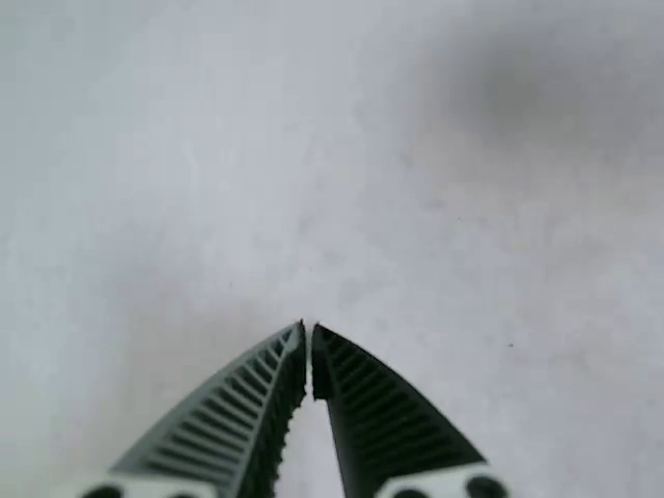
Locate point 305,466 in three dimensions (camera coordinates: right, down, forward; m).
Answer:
(-0.005, 0.075, 0.159)

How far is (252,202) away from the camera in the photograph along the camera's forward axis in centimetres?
18.9

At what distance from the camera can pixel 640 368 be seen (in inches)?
5.81

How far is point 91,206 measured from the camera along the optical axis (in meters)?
0.205

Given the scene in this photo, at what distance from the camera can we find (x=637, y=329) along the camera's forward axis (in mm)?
150

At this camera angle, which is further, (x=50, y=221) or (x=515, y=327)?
(x=50, y=221)

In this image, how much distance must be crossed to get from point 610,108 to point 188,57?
0.567 ft

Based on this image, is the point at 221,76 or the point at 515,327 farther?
the point at 221,76

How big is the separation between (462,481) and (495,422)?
3.17 inches

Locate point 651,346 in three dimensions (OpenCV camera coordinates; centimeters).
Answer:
(10.3, 3.2, 14.8)

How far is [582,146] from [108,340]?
0.630 ft

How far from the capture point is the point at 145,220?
7.78 inches

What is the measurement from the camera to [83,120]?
218 mm

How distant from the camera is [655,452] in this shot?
0.466 ft

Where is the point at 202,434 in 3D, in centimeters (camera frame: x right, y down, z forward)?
(-2.2, 3.6, 8.9)

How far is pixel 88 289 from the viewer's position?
196 mm

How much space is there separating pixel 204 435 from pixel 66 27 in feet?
0.757

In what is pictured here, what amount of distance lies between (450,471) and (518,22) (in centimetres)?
17.2

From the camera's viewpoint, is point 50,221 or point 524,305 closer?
point 524,305

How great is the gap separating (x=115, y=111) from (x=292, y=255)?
0.360 feet

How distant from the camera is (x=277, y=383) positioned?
0.105 meters
